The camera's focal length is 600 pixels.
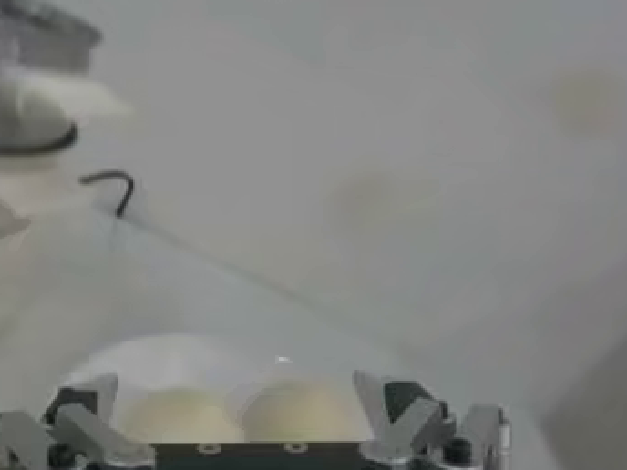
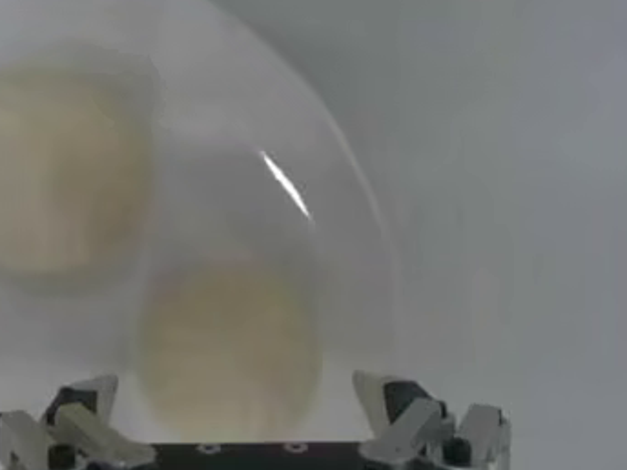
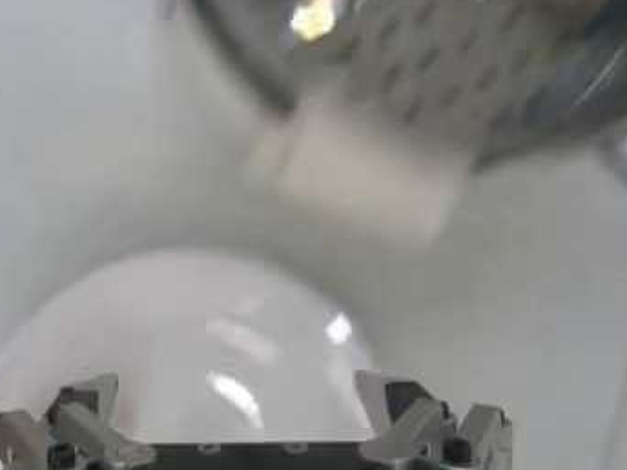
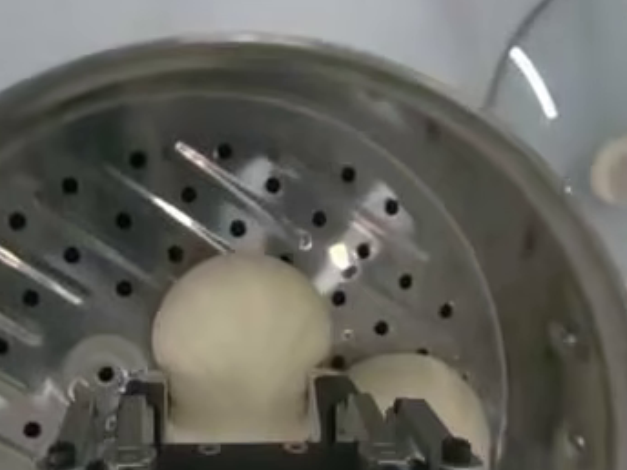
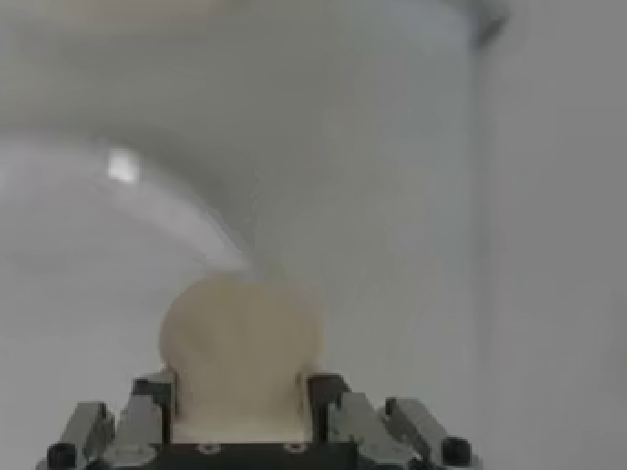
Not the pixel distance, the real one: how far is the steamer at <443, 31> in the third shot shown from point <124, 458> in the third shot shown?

~28.4 cm

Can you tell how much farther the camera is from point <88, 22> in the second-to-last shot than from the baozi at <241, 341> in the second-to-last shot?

That's about 12.4 cm.

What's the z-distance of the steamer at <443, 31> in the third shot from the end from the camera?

Roughly 34.4 cm.

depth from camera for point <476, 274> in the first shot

67.7 cm, roughly.

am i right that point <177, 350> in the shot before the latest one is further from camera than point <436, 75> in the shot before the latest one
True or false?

false

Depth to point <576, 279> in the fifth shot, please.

That's 58.0 cm.

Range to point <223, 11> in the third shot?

Around 29.8 cm.

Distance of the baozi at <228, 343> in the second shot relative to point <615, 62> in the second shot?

Looks like 29.1 cm.

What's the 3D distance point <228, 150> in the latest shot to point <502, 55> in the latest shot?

Roughly 26.6 cm in a straight line.

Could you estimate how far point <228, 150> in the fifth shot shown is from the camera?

That's 43.5 cm.

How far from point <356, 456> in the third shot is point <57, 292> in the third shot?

That's roughly 32.4 cm.

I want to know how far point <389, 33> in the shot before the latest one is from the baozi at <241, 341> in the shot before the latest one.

Best guess: 27.4 cm.

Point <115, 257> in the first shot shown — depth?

Maybe 60.4 cm.

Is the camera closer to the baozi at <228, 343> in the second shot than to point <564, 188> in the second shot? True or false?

true

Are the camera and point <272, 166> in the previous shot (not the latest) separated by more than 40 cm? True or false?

false

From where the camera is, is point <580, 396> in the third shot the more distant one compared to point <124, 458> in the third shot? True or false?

true

